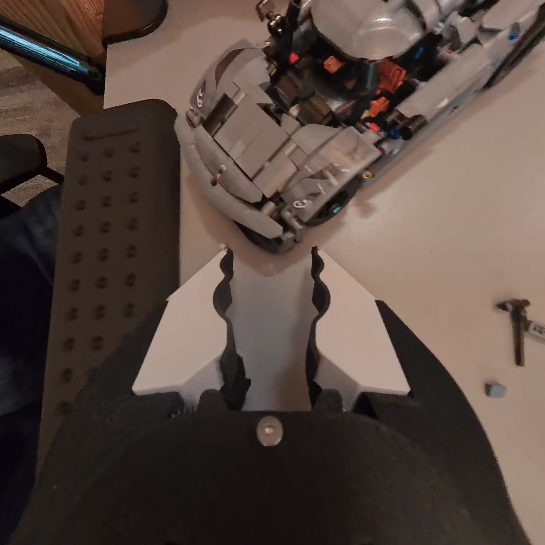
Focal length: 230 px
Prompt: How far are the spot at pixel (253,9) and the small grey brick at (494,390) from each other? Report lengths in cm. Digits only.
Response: 36.0

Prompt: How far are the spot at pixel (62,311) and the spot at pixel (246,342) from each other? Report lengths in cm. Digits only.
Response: 13.9

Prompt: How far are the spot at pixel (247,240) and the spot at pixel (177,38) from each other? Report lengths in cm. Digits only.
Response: 21.7

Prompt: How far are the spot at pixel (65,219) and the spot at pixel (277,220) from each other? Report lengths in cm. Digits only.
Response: 17.4

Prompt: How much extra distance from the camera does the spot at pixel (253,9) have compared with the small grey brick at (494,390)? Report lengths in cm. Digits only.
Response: 7.5

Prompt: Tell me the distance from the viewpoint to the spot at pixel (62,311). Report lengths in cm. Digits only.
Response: 17.0

